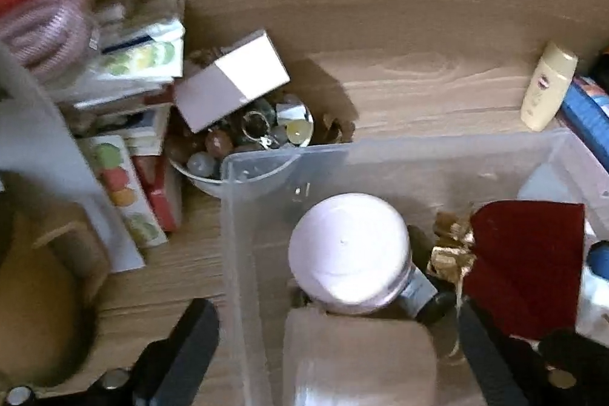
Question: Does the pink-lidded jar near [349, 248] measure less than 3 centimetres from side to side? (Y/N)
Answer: N

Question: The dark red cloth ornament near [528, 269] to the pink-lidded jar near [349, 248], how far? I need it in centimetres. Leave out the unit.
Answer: 9

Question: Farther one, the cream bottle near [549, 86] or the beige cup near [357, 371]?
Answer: cream bottle

